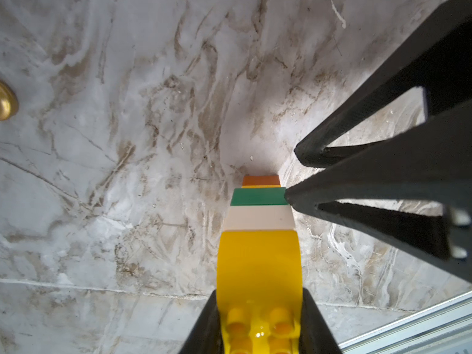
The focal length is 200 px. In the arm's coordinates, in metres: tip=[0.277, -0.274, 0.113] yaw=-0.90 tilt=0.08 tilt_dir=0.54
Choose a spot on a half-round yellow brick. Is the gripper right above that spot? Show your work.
Half-round yellow brick: at (258, 261)
Spot straight below the gripper: (261, 299)
Offset right in the image ≈ -0.001 m
Offset up in the image ≈ 0.028 m
Image right, in the arm's axes = (cos(yaw), sin(yaw)) = (cos(-0.90), sin(-0.90)) = (0.622, -0.783)
Image up, in the arm's axes = (-sin(yaw), cos(yaw)) = (0.783, 0.622)
Move = offset right × image right + offset up × image up = -0.001 × (0.622, -0.783) + 0.028 × (0.783, 0.622) = (0.021, 0.018) m
New position = tip + move = (0.277, -0.274) + (0.021, 0.018) = (0.298, -0.256) m
Length of the move = √(0.021² + 0.018²) = 0.028 m
Lined up (within 0.02 m)? 0.028 ≥ 0.02, so no
